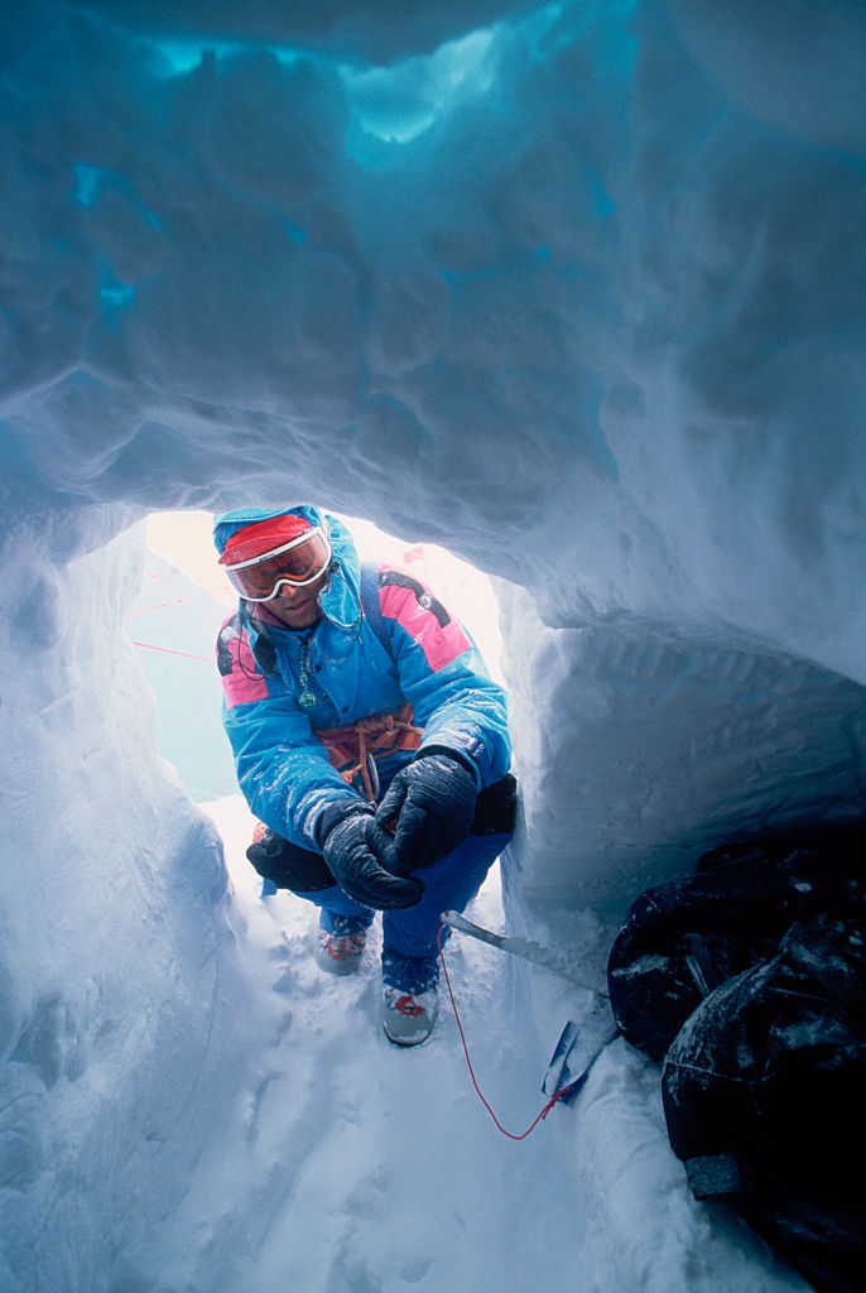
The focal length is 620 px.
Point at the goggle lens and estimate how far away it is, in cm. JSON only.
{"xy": [282, 567], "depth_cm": 114.2}
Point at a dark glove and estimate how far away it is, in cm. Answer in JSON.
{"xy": [429, 808], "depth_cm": 105.7}
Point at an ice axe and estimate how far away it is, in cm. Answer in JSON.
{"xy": [573, 1033], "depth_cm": 95.2}
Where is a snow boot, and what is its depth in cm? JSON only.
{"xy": [409, 998], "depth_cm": 124.8}
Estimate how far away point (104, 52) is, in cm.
50.5
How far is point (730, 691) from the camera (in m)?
0.835
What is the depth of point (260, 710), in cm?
130.3
